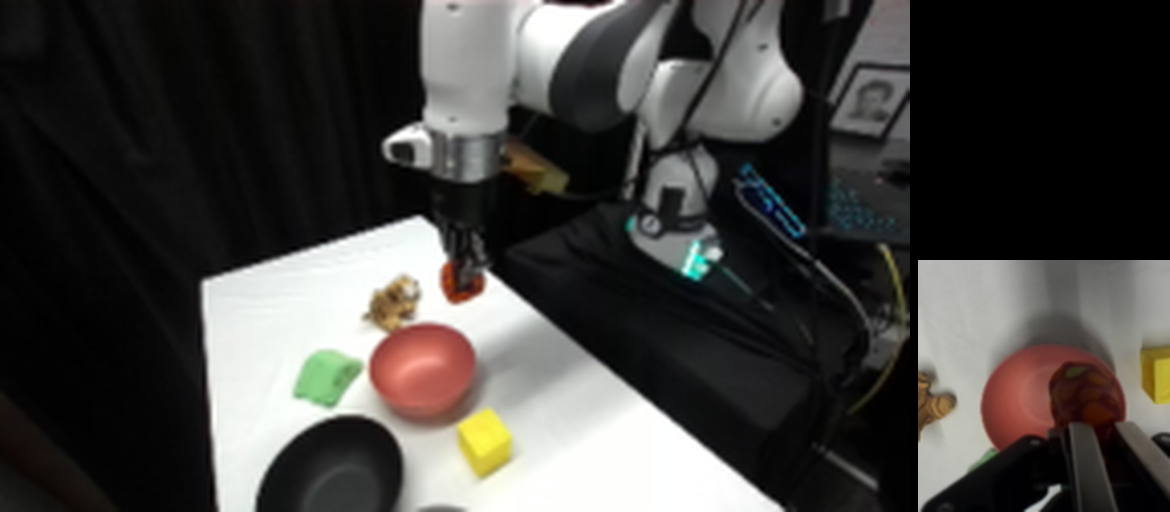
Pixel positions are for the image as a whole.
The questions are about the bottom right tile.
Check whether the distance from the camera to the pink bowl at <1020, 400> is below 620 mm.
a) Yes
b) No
a) Yes
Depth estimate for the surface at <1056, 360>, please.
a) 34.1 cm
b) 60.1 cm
a) 34.1 cm
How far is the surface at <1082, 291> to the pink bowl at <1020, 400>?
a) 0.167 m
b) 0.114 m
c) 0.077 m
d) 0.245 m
a) 0.167 m
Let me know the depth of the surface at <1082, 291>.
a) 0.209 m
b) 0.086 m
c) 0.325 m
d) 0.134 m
c) 0.325 m
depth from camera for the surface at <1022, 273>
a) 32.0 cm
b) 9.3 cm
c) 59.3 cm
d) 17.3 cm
a) 32.0 cm
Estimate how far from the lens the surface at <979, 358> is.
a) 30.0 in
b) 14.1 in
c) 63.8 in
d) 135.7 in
b) 14.1 in
